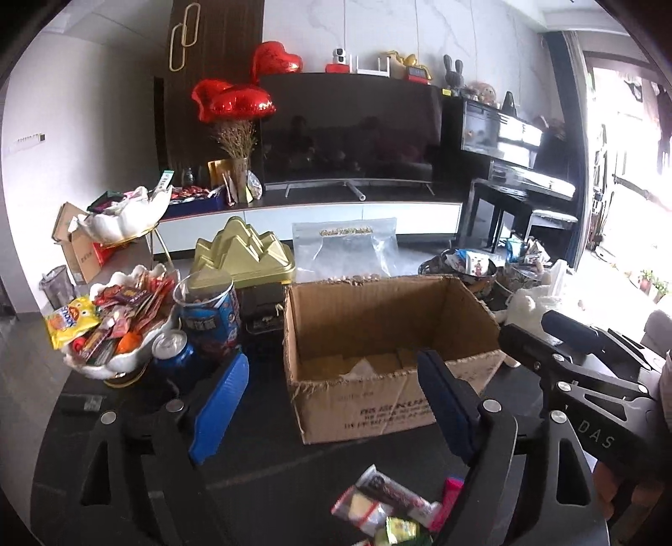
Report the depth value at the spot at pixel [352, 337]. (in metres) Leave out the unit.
0.38
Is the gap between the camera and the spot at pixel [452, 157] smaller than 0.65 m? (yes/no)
no
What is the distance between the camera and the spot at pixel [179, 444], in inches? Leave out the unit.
2
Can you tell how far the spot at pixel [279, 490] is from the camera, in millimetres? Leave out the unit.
231
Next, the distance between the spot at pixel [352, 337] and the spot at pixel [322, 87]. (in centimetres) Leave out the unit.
148
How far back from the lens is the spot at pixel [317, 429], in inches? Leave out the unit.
10
